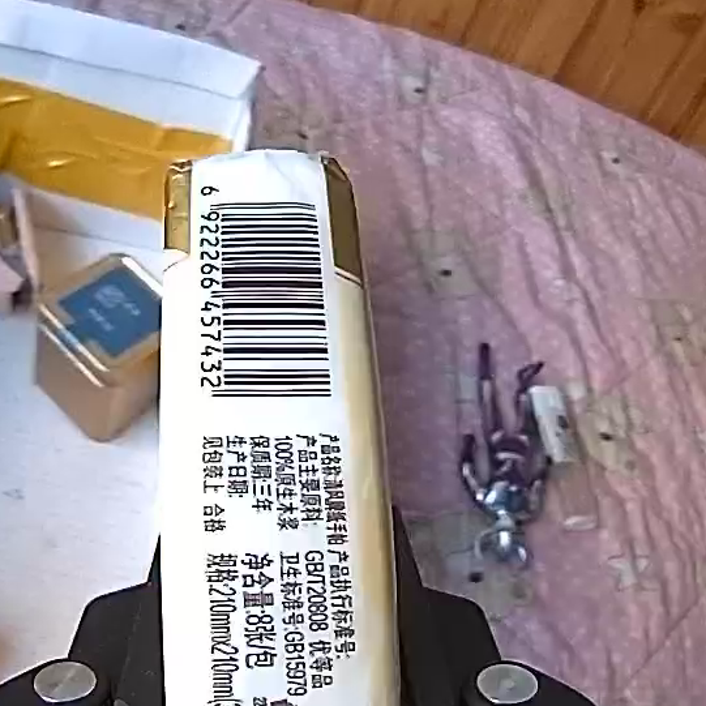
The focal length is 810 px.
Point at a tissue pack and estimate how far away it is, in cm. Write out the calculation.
Pixel: (276, 474)
Edge pixels: (159, 481), (384, 470)
Size in pixels = √((384 - 159)² + (481 - 470)²) = 225 px
True size ≈ 2.3 cm
Distance from the camera = focal length · true size / size in pixels = 810 · 2.3 / 225 = 8.3 cm
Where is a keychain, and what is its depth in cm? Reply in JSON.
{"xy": [504, 461], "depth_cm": 36.7}
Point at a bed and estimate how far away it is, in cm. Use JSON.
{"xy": [615, 265], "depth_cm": 51.4}
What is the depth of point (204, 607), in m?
0.075
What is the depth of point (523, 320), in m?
0.449
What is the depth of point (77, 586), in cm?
28.5
